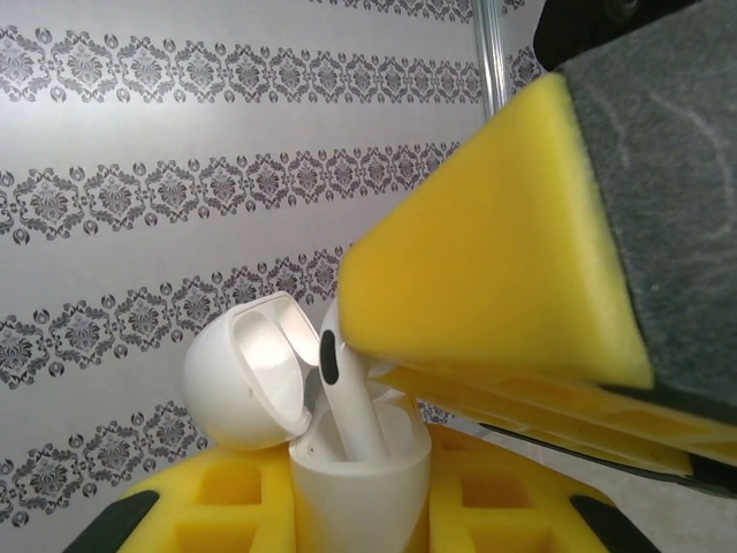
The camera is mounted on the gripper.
Operator: From the point at (103, 97), how far is the point at (164, 495)? Answer in centimeters. Spell it out.
Robot: Fifty-three centimetres.
Operator: Estimate the camera's range to the point at (214, 220). Answer in centimeters. Spell it out.
Robot: Fifty-four centimetres.
Operator: Does the gap between the lens and the point at (204, 136) exceed 30 centimetres? (yes/no)
Robot: Yes.
Operator: How far is the point at (164, 495) from me, looking through this camera? Answer in centimeters. Spell it out.
Robot: Six centimetres.
Operator: Please give distance of the point at (711, 232) from the point at (204, 136). Answer in centimeters. Spell it out.
Robot: Fifty-seven centimetres.
Operator: What's the camera depth reading for the point at (597, 184)? Answer in centimeters. Spell it out.
Robot: Four centimetres.
